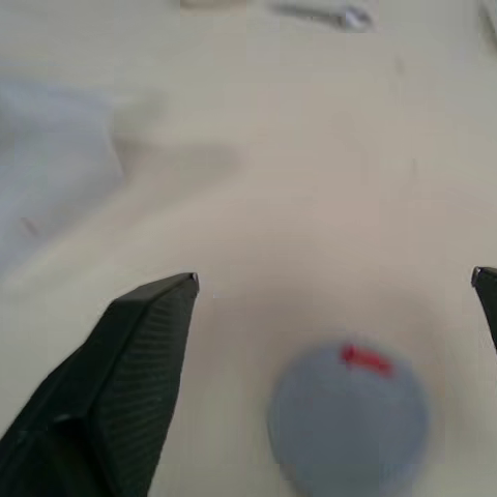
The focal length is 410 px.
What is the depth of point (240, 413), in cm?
12.8
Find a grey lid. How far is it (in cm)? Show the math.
Pixel: (320, 449)
Edges: (268, 419), (427, 419)
Span in the image = 427 - 268 = 159 px
Physical span ≈ 5.0 cm
Distance from the camera = focal length × physical span / span in the image = 410 × 5.0 / 159 = 12.9 cm
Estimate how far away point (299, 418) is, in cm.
13.1
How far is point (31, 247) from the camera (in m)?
0.203
